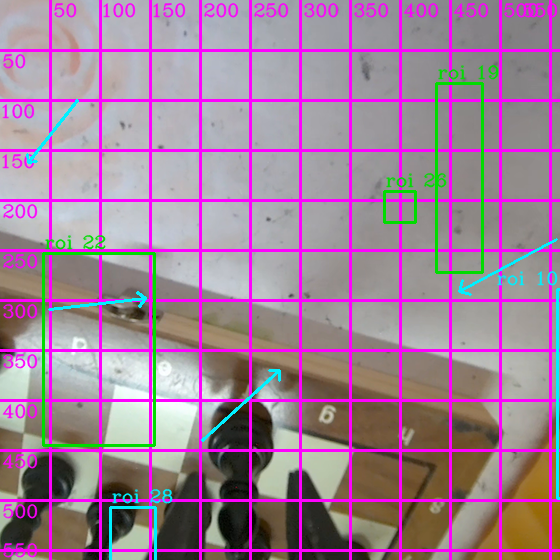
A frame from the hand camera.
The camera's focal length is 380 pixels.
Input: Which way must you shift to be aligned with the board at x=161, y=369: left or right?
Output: Left
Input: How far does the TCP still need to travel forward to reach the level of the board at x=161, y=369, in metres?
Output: Roughly 0.028 m
